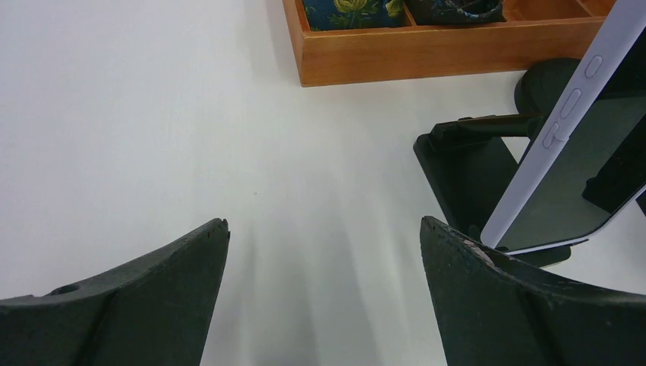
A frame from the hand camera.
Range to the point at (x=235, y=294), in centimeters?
19.0 cm
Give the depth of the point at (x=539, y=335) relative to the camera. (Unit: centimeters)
6.6 cm
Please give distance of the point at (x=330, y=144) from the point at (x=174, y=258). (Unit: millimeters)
168 mm
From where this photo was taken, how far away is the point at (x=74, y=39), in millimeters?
287 mm
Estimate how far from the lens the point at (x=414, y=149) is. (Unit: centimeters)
25.3 cm
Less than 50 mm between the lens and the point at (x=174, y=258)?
no
